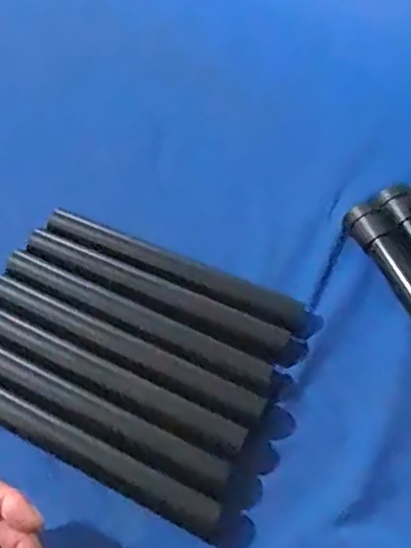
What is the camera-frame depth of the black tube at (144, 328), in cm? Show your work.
Edge pixels: (9, 260), (273, 383)
True size across the view ≈ 22.2 cm
Size in pixels = √((273 − 9)² + (383 − 260)²) = 291 px
Focal length ≈ 620 px
Distance from the camera = focal length × true size / size in pixels = 620 × 22.2 / 291 = 47.3 cm
